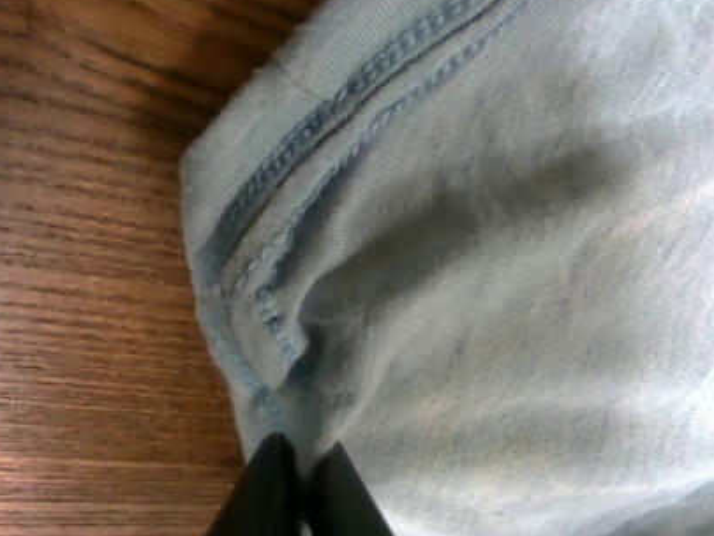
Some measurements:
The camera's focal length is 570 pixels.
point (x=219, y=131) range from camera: 3.1 in
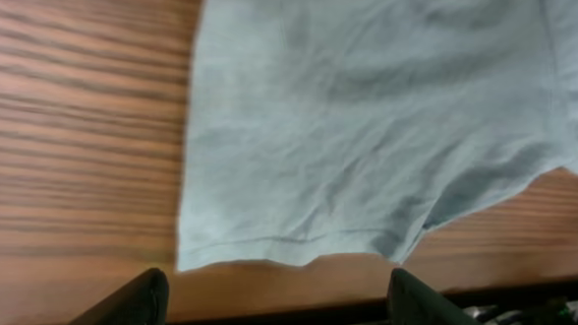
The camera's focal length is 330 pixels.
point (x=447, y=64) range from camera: 5.2 in
